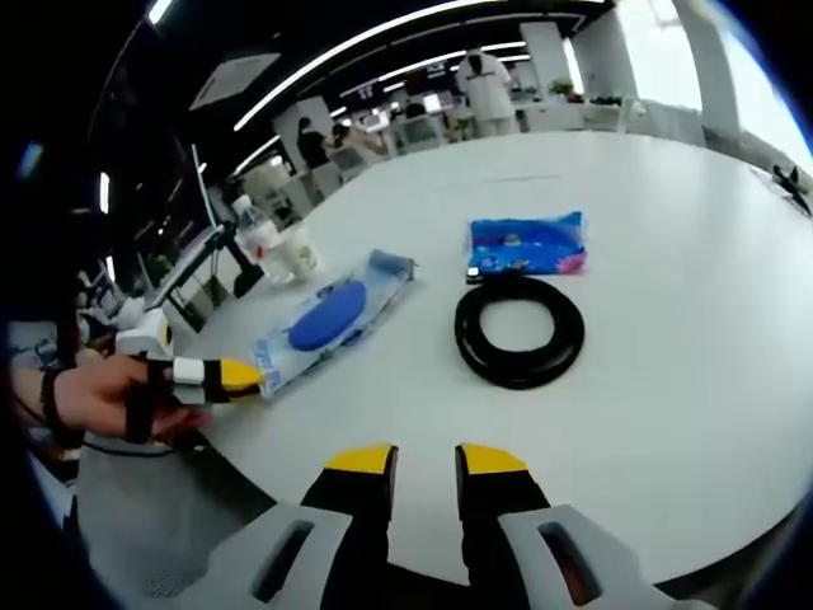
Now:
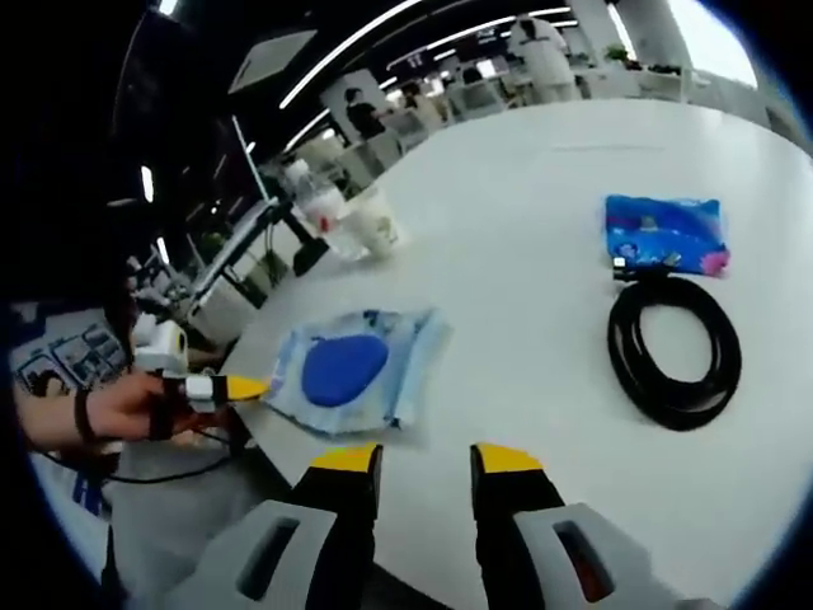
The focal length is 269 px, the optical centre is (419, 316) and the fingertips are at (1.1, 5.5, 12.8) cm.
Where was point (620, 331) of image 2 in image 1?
[463, 321]
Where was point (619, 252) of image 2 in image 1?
[479, 264]
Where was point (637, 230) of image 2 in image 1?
[500, 246]
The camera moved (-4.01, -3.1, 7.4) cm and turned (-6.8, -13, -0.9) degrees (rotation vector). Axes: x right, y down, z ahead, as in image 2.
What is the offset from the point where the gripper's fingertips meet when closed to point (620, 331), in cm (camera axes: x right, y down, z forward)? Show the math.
Match in image 1: (463, 321)
Lens distortion: too large to triangulate
Depth ≈ 13.7 cm
Right of the camera ≈ 12.9 cm
Down from the camera ≈ 0.9 cm
From the fingertips = (right, down, depth) - fingertips = (12.9, 0.9, 13.7) - (1.1, 5.5, 12.8) = (11.8, -4.6, 0.9) cm
Would the fingertips close on that exact spot? no
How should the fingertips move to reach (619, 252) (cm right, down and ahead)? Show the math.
Match in image 1: (479, 264)
Lens distortion: too large to triangulate
Depth ≈ 17.2 cm
Right of the camera ≈ 16.4 cm
Down from the camera ≈ -5.3 cm
From the fingertips = (right, down, depth) - fingertips = (16.4, -5.3, 17.2) - (1.1, 5.5, 12.8) = (15.3, -10.8, 4.4) cm
Would the fingertips close on that exact spot? no
